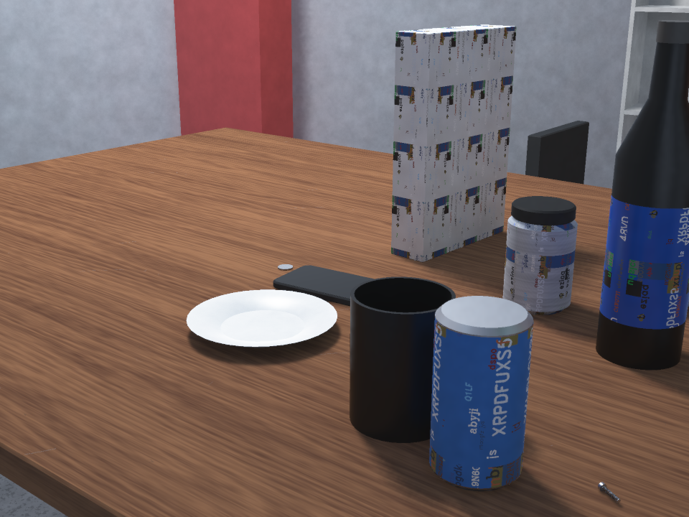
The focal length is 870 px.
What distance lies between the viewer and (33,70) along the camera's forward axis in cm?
332.0

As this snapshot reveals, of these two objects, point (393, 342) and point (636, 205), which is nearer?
point (393, 342)

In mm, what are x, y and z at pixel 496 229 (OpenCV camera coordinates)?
(205, -39, 1182)

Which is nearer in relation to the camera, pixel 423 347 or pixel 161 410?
pixel 423 347

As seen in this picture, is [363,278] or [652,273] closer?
[652,273]

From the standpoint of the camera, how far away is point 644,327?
2.537ft

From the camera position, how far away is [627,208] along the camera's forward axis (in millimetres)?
755

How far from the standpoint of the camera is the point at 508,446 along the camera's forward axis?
0.591 meters

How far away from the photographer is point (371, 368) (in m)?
0.652

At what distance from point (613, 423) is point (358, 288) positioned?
0.230m

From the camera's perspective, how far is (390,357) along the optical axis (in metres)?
0.642

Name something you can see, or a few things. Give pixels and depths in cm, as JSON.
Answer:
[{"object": "plate", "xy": [261, 318], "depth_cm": 88.7}, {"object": "jar", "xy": [540, 254], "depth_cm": 88.2}]

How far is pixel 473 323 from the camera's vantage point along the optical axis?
22.45 inches

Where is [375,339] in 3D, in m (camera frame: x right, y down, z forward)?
(0.022, 0.059, 0.643)

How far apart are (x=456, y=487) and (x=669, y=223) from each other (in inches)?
12.03

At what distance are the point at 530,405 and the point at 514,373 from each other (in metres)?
0.159

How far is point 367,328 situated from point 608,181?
3685mm

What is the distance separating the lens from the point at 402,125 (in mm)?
1041
